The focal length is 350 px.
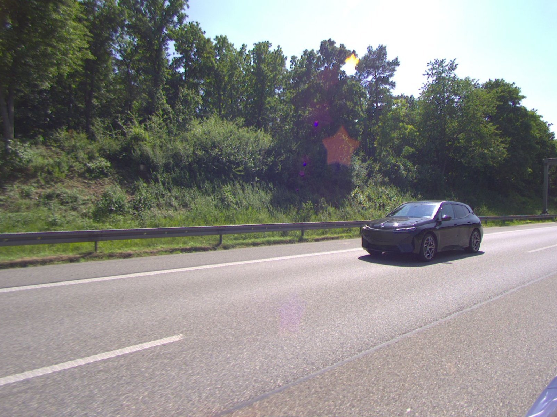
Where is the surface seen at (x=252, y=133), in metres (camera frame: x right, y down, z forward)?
(-1.85, -5.12, 24.44)

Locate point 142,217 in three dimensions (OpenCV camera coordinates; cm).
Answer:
(-574, 38, 1486)

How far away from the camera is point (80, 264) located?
8857mm

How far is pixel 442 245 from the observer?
9.76 m

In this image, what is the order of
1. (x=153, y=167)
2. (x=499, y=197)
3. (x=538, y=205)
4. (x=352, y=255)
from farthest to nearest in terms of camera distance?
(x=538, y=205), (x=499, y=197), (x=153, y=167), (x=352, y=255)

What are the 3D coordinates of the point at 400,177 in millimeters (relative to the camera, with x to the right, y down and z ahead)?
(11279, -2790, 31585)

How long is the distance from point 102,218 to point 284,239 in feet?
24.1

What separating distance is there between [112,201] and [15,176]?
389 centimetres

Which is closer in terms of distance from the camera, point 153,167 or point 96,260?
point 96,260

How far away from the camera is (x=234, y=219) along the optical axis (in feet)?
55.6

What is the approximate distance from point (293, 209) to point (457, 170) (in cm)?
3503

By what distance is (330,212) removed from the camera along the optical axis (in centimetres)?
2123

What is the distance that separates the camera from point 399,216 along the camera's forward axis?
10386 mm

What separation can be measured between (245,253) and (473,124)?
42.0 meters

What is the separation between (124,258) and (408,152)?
33729 millimetres

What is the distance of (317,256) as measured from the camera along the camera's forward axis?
9.98 metres

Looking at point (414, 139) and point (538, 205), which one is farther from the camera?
point (538, 205)

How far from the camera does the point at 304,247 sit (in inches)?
476

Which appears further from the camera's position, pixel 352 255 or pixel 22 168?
pixel 22 168

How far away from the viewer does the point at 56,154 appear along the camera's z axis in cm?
1671

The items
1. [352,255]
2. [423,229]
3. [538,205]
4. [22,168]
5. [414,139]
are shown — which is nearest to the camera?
[423,229]

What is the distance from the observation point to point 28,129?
2240 centimetres

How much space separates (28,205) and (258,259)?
9.67 metres
